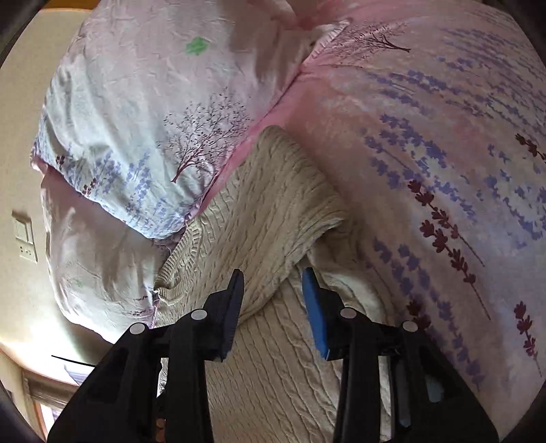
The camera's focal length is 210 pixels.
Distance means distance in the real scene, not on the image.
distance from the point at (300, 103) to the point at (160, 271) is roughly 0.380m
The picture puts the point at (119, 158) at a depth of 0.223m.
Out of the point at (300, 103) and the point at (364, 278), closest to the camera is the point at (364, 278).
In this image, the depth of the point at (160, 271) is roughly 0.368m.
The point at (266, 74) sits 0.201m from the camera.
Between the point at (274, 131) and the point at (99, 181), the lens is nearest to the point at (274, 131).
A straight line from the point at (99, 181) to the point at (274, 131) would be 0.268m long.
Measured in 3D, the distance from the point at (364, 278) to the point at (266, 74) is 0.231m.
